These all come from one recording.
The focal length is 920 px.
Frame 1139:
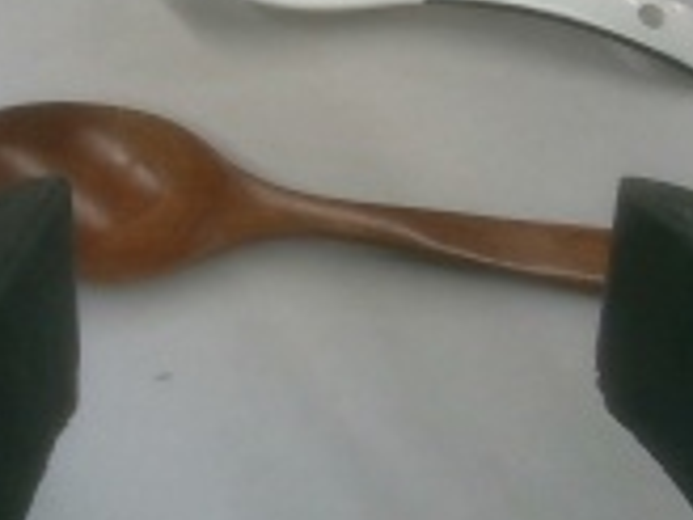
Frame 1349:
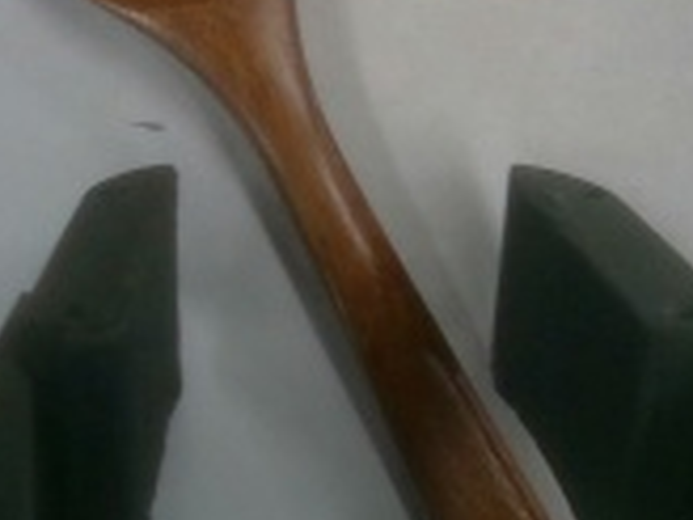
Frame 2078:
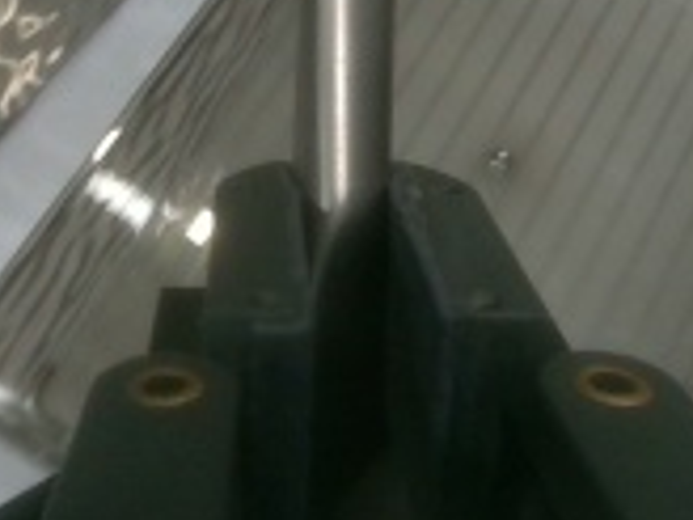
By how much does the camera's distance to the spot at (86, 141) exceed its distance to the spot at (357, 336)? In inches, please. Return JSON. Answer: {"result_in": 6.2}
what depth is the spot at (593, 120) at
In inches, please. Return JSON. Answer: {"result_in": 10.9}
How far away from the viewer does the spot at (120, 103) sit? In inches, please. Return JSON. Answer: {"result_in": 10.0}
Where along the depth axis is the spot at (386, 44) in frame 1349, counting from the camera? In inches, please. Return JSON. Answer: {"result_in": 4.6}
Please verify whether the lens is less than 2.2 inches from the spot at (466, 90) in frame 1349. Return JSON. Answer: {"result": false}
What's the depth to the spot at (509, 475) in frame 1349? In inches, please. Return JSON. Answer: {"result_in": 3.7}
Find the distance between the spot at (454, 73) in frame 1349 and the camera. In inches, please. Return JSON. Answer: {"result_in": 4.6}
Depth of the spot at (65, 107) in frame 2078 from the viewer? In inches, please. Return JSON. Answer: {"result_in": 9.9}
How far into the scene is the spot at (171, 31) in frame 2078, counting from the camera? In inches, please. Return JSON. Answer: {"result_in": 10.3}
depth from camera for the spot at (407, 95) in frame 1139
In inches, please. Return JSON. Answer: {"result_in": 8.5}
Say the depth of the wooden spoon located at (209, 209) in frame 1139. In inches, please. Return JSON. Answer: {"result_in": 7.6}
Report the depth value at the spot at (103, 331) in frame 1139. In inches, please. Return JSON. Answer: {"result_in": 7.8}
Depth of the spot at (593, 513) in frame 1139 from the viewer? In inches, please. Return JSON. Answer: {"result_in": 7.3}
